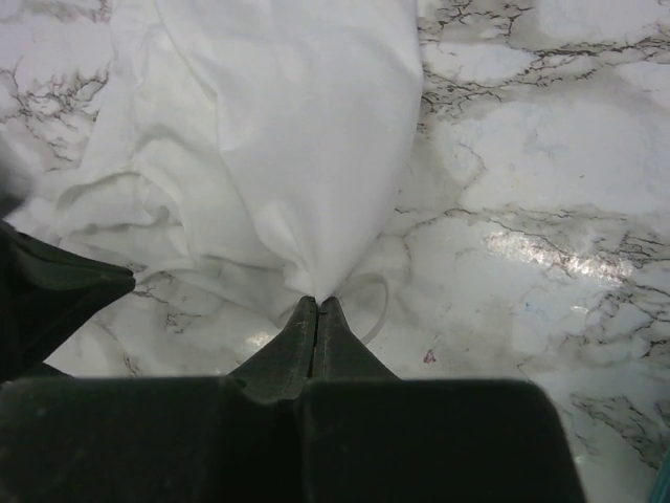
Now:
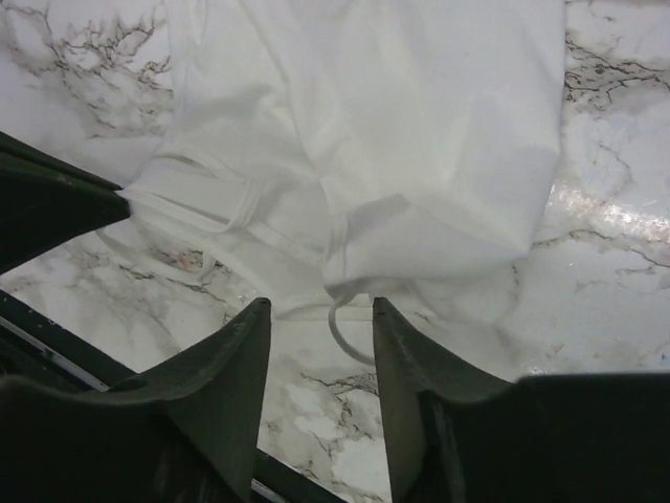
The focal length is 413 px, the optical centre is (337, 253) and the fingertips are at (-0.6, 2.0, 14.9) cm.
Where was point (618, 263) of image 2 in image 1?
[483, 232]
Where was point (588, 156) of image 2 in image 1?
[451, 152]
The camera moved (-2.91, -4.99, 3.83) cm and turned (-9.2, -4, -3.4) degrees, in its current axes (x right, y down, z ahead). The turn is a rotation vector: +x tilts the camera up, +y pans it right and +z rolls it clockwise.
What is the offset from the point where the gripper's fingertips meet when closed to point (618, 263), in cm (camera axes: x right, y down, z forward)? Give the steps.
Same point in image 1: (483, 232)
Lens distortion: small
Corrected for the turn = (483, 232) rotated by (9.2, 4, 3.4) degrees = (523, 173)
Shift in x = 523 - 618 = -95 px
Pixels from centre = 523 - 337 = 186 px
Depth = (focal length * move right - pixels from centre * move ahead) / shift = (413 * (-2.91) - 186 * 3.83) / (-95) = (-1201.83 - 712.38) / (-95) = -1914.21 / (-95) = 20.1 cm
Right of the camera: about 13.9 cm
Down from the camera: about 0.5 cm
From the fingertips = (right, down, depth) - fingertips = (13.9, 0.5, 20.1) - (-0.6, 2.0, 14.9) = (14.5, -1.5, 5.2) cm
Between the fingers? no
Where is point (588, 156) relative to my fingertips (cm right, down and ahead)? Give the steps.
Same point in image 1: (451, 152)
Lens distortion: small
Corrected for the turn = (451, 152) rotated by (9.2, 4, 3.4) degrees = (498, 83)
Shift in x = 498 - 588 = -90 px
Pixels from centre = 498 - 337 = 161 px
Depth = (focal length * move right - pixels from centre * move ahead) / shift = (413 * (-2.91) - 161 * 3.83) / (-90) = (-1201.83 - 616.63) / (-90) = -1818.46 / (-90) = 20.2 cm
Right of the camera: about 12.5 cm
Down from the camera: about -4.8 cm
From the fingertips = (right, down, depth) - fingertips = (12.5, -4.8, 20.2) - (-0.6, 2.0, 14.9) = (13.1, -6.8, 5.3) cm
Between the fingers? no
